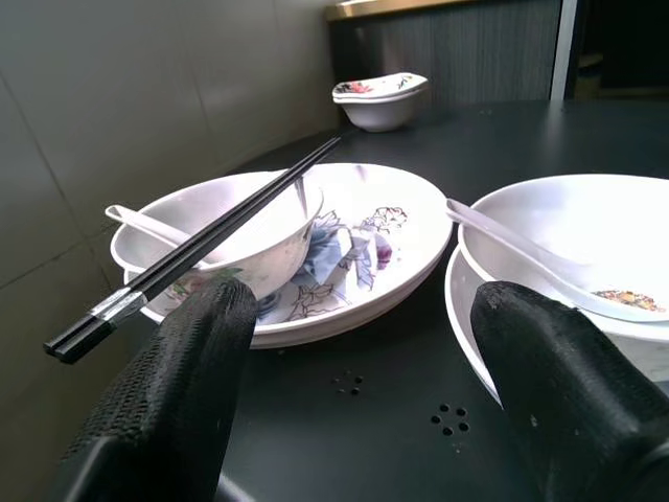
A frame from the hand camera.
The range from the camera to the spoon located at (141, 223) is 27.2 centimetres.
From the viewpoint of this photo, pixel (26, 301) is 34.8 centimetres away.
Straight-line distance, pixel (475, 309) to the spoon located at (141, 223): 23.4 centimetres.
The image puts pixel (475, 309) at a depth of 10.4 centimetres.
The estimated distance from pixel (368, 127) to pixel (597, 393) is 58.5 centimetres.
Pixel (368, 127) appears at a camera distance of 60.9 centimetres.
Pixel (164, 322) appears at a camera distance of 7.7 centimetres.
The camera sees pixel (597, 393) at a depth of 6.1 centimetres.
